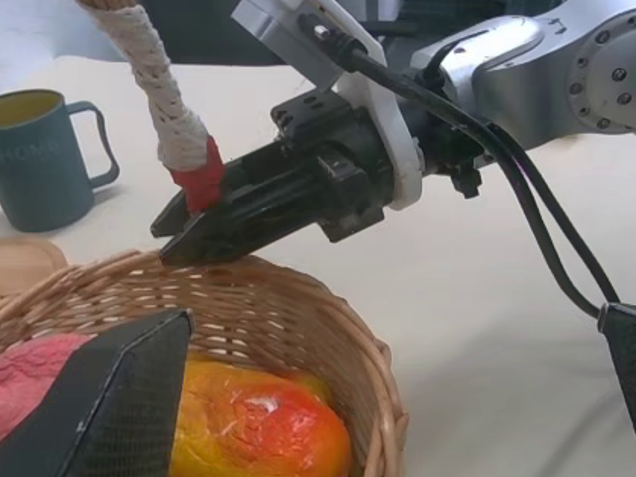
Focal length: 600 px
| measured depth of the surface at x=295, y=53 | 230 mm. |
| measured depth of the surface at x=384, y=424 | 201 mm. |
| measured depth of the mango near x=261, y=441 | 223 mm. |
